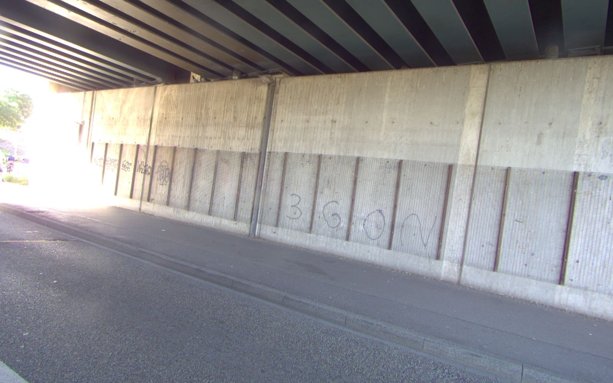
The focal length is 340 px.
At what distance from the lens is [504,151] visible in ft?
22.8

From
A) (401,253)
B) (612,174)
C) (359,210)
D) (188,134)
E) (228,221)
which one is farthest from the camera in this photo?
(188,134)

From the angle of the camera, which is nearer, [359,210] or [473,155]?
[473,155]

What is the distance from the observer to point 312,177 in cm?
908

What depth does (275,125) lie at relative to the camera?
32.1 ft

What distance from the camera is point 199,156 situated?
1129cm

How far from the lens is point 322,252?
8733 millimetres

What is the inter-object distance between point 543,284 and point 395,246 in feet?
9.24

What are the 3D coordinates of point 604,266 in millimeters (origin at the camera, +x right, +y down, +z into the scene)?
(5184, 1266, 6054)

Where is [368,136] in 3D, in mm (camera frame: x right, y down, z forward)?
(1510, -1287, 8419)

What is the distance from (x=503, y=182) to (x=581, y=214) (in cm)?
134

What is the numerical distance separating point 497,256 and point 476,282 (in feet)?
2.11

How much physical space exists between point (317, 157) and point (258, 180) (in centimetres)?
196

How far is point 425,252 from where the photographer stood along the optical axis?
751cm

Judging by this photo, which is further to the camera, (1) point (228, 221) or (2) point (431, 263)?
(1) point (228, 221)

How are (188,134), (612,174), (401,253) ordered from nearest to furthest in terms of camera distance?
(612,174) → (401,253) → (188,134)

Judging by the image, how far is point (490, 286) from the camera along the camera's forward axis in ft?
22.5

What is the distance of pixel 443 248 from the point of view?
7.34 meters

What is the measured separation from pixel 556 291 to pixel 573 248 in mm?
808

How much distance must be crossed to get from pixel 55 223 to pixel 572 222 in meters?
11.4

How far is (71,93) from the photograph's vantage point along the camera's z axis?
15.8 metres

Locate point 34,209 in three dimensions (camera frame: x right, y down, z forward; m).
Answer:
(-8.18, 0.52, 10.15)

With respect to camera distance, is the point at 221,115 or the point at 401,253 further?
the point at 221,115
